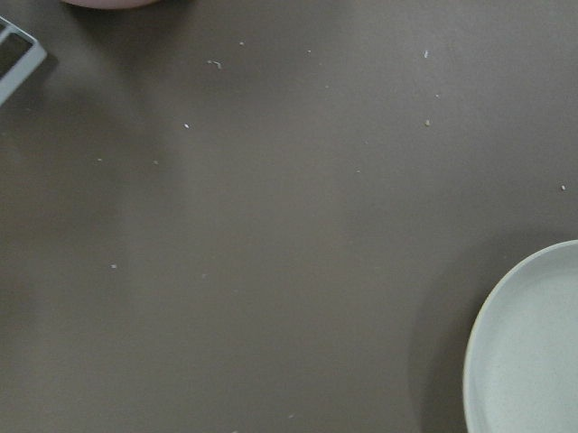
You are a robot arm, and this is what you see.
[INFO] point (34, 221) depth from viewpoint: 28.3cm
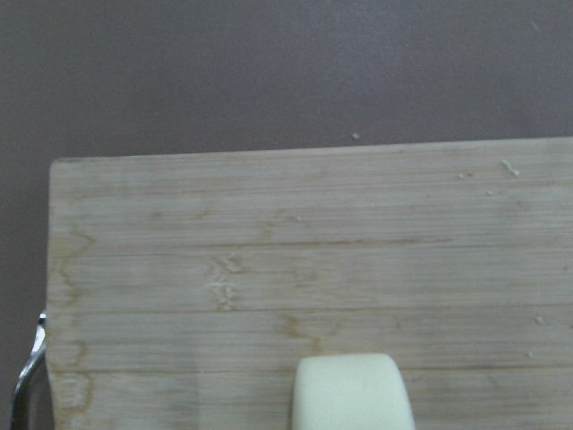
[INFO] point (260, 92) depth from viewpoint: 18.9cm
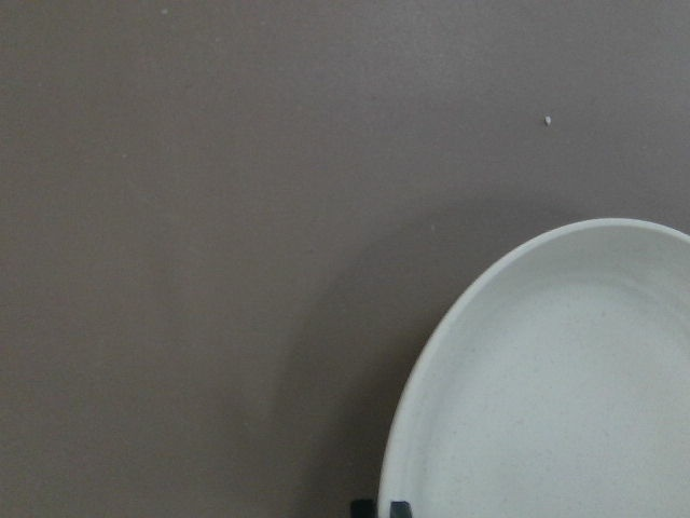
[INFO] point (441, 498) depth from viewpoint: 17.6cm
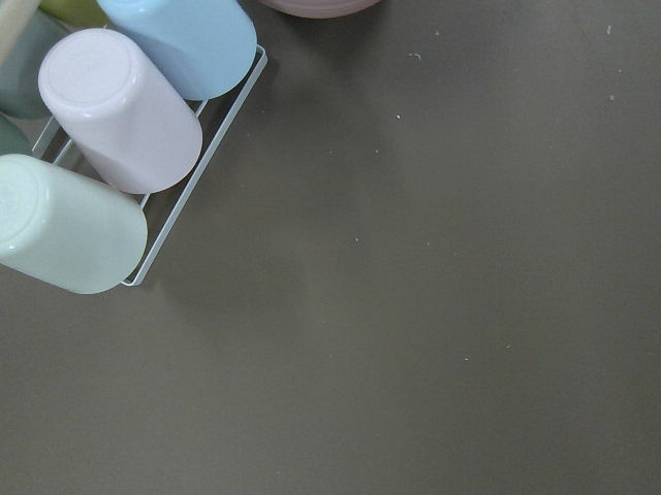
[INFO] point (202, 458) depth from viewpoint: 39.5cm
